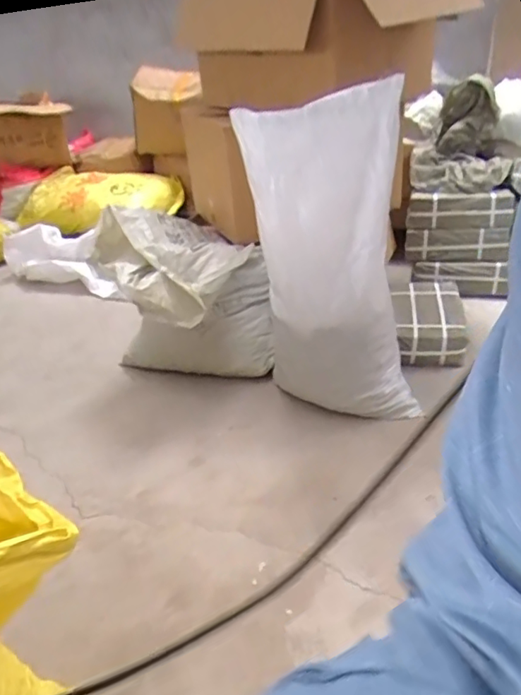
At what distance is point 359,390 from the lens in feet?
5.03

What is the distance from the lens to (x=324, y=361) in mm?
1448

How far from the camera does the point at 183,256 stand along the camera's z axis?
162.8 centimetres

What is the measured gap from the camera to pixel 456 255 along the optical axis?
211.0 cm

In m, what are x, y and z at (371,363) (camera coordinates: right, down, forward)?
(0.308, 0.044, 1.519)

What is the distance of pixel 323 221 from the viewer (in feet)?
4.29

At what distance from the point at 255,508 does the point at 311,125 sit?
90.6 cm

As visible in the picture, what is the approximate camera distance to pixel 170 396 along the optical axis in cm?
172.0

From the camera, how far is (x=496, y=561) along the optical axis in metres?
0.24

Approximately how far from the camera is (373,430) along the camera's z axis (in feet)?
5.02

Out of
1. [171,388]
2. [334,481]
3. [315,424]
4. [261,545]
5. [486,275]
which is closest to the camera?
[261,545]

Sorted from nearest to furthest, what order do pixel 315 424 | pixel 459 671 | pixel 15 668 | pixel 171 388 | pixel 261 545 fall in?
pixel 459 671 < pixel 15 668 < pixel 261 545 < pixel 315 424 < pixel 171 388

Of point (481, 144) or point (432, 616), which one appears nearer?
point (432, 616)

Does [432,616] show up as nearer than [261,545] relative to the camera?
Yes

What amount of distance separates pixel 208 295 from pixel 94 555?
29.97 inches

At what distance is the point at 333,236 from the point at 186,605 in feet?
2.95

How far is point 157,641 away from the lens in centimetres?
112.0

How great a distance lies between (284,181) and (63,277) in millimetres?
1667

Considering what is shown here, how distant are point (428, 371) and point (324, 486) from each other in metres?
0.56

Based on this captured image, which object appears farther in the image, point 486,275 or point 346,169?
point 486,275

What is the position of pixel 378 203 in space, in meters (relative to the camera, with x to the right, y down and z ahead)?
(0.292, -0.358, 1.360)

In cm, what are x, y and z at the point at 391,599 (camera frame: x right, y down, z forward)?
(26.9, 51.8, 112.7)

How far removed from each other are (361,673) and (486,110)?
243.1cm
